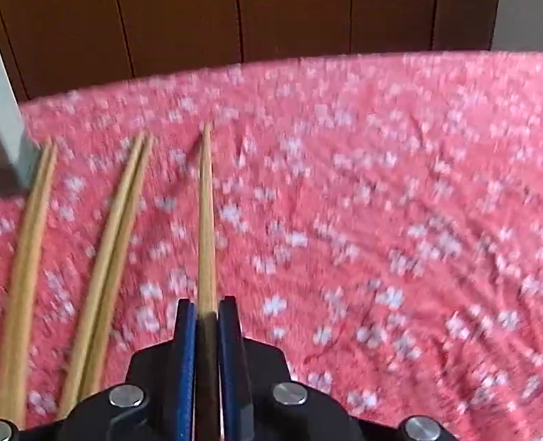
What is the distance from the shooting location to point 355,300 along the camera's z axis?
19.8cm

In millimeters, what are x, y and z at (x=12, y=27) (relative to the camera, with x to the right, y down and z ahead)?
(-797, -613, 1072)

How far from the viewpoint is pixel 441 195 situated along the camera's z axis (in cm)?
25.3

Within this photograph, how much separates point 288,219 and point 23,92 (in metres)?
1.378

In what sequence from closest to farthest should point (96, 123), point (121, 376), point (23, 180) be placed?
point (121, 376) → point (23, 180) → point (96, 123)

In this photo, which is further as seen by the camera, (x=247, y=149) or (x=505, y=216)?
(x=247, y=149)

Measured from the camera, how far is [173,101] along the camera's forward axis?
1.089 ft

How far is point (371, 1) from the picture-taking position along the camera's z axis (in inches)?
54.95

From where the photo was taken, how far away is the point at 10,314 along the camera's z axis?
183mm

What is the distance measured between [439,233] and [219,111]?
0.185 meters

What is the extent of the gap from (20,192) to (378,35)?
1.545 m

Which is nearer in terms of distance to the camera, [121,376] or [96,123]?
[121,376]

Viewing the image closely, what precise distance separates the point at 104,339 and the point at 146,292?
3.3 cm

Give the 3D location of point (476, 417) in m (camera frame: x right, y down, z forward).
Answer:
(0.089, 0.082, 0.153)

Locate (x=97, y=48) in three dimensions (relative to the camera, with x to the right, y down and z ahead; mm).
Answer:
(-551, -559, 1229)

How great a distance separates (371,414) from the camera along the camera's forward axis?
0.519 ft

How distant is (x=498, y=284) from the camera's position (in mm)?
202

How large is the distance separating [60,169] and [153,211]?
0.291 feet

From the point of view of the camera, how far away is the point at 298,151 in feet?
0.931

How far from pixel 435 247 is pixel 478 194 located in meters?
0.062

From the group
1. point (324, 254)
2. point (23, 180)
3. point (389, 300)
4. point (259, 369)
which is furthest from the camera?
point (23, 180)

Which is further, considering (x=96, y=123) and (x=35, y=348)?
(x=96, y=123)

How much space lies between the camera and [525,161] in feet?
0.920
